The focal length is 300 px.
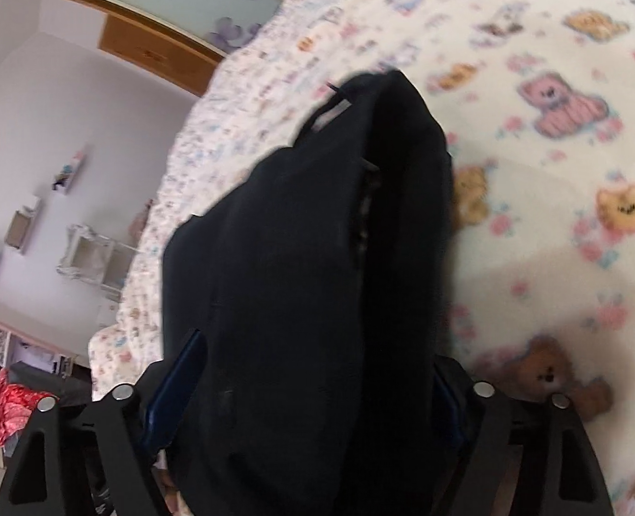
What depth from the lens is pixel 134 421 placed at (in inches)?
2.41

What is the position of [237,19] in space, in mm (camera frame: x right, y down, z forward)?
(-556, -1746, 1584)

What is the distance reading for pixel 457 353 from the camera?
88mm

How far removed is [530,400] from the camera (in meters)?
0.064

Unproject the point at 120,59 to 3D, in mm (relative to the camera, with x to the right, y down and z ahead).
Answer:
(-2277, -2332, 2296)

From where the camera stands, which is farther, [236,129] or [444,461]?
[236,129]

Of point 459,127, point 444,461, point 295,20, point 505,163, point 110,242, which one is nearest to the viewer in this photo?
point 444,461

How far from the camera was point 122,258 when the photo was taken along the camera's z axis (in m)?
2.017

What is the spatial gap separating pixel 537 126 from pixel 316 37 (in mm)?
344

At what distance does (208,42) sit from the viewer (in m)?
1.775

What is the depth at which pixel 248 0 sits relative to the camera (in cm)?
142.7

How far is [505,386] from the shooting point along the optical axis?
0.231ft

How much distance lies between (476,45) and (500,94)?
0.154ft

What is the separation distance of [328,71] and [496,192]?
22.2 centimetres

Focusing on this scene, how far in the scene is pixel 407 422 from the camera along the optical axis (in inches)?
3.17

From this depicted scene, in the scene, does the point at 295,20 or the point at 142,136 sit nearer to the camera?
the point at 295,20

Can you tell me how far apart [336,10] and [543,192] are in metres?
0.378
